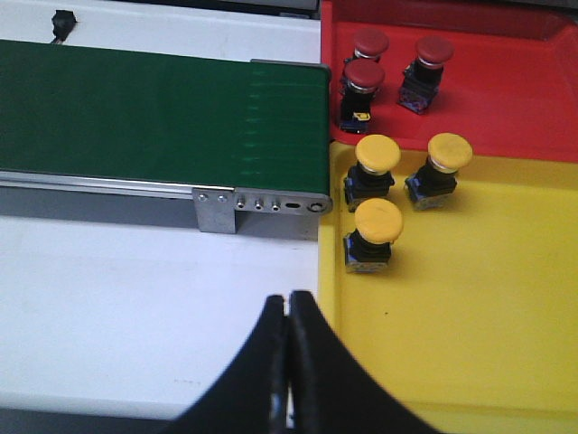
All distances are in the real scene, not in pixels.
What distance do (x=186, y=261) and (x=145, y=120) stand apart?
12.7 cm

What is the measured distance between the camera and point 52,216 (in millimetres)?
410

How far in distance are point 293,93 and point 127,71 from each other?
155mm

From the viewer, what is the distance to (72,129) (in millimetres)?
373

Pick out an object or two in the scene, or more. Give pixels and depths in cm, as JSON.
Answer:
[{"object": "red tray", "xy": [515, 90], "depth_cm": 53.4}, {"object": "yellow tray", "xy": [489, 299], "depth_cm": 38.7}]

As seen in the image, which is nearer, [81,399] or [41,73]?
[81,399]

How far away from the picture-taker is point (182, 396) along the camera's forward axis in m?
0.334

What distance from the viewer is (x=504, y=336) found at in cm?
37.0

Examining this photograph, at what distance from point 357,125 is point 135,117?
0.698ft

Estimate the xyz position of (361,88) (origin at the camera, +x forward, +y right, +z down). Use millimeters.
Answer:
(420, 71, -112)

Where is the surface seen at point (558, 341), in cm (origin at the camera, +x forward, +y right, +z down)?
(37.0, 22.5, 11.1)

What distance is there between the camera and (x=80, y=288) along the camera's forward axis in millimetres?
374

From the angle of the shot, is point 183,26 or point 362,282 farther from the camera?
point 183,26

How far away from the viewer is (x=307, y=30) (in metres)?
0.576

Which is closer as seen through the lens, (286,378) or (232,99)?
(286,378)

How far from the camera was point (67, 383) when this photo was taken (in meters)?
0.333

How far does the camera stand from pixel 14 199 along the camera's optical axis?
41.8 centimetres

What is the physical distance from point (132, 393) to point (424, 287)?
0.252m
